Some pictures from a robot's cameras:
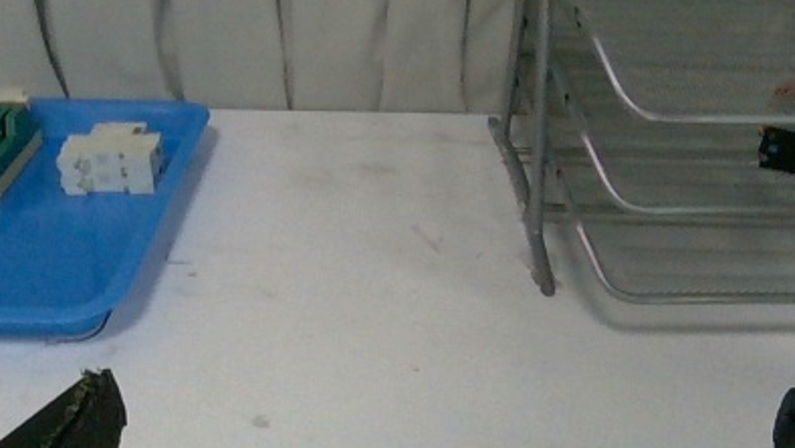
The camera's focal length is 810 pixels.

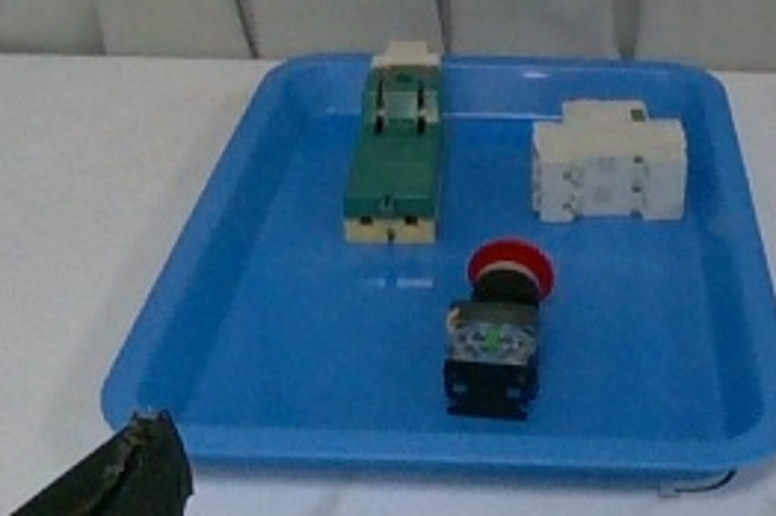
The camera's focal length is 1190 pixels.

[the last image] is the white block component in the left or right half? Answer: Right
